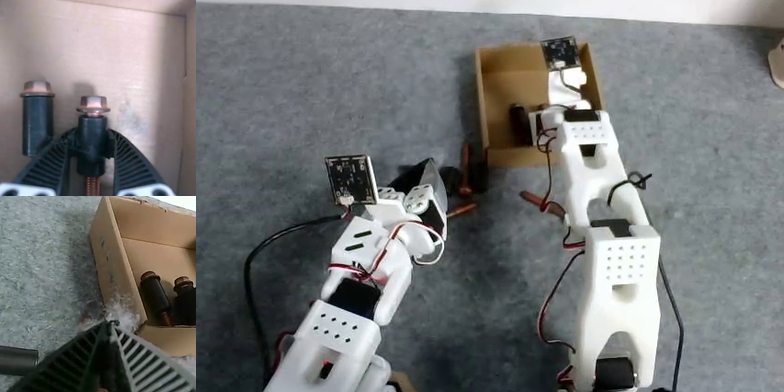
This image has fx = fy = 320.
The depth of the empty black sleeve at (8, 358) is 21.6 centimeters.
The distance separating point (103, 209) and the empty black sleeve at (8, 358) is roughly 16.9 centimeters.
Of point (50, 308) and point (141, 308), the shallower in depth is point (141, 308).
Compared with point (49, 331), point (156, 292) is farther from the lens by 4.4 centimeters.
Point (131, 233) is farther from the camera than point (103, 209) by 4.8 centimeters.
